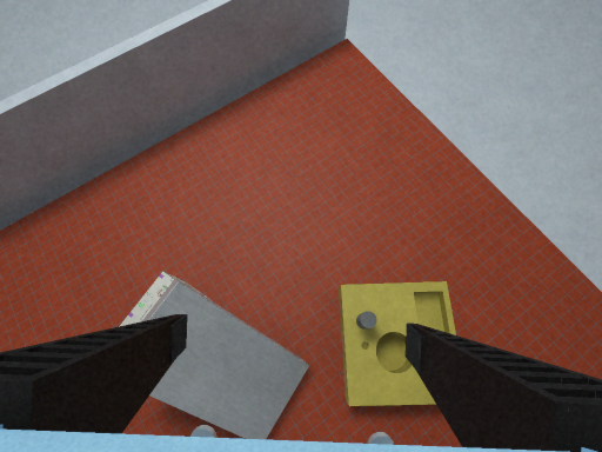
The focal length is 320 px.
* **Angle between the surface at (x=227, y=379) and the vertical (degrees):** 53
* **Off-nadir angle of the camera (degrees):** 19
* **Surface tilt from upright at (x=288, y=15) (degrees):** 0
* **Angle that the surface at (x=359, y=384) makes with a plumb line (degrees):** 90
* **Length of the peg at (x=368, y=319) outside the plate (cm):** 3.7
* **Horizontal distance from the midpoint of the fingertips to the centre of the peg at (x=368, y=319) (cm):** 7.9
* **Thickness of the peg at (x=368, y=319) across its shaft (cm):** 2.0
